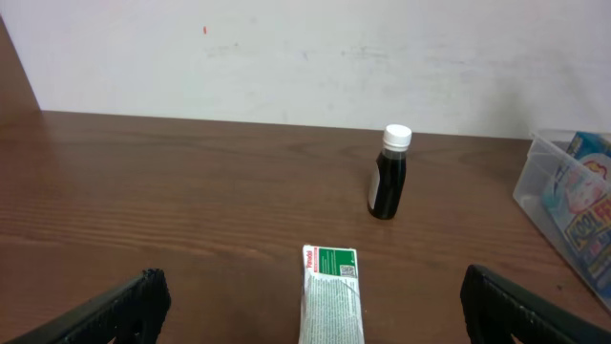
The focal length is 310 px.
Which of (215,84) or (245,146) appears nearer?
(245,146)

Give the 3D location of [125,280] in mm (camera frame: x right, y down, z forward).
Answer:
(-174, 103, 293)

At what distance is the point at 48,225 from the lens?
1.155ft

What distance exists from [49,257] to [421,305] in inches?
14.59

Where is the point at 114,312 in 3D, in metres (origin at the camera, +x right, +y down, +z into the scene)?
(-0.045, 0.032, 0.071)

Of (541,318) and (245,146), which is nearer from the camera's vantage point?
(541,318)

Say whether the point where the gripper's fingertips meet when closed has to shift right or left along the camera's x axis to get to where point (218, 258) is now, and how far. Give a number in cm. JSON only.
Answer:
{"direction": "left", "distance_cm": 9.2}

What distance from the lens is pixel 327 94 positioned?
0.59 m

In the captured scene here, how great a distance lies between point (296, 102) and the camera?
1.970 feet

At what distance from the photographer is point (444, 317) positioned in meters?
0.28

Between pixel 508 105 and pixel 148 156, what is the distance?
650 mm

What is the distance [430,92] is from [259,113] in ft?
1.08

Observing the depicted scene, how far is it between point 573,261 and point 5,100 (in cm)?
92.3

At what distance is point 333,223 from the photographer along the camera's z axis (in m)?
0.38

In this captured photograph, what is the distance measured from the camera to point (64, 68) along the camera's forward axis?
0.60 metres

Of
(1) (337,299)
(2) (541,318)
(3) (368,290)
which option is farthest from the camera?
(3) (368,290)

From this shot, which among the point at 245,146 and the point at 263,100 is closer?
the point at 245,146

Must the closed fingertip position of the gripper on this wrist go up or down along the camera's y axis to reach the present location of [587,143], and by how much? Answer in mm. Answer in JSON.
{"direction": "up", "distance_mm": 70}

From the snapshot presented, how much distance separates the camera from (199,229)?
357mm

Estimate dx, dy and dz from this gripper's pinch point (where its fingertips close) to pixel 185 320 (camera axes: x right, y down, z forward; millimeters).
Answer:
(-103, 92, 166)

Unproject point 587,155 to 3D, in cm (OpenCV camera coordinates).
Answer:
(34.2, -2.2, 37.5)

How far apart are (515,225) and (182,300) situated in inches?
15.52

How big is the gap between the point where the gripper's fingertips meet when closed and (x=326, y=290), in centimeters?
17.4

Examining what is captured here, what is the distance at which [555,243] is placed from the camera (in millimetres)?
359

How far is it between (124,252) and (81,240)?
0.185 feet

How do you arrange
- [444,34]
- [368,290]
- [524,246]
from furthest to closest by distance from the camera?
1. [444,34]
2. [524,246]
3. [368,290]

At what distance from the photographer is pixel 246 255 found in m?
0.33
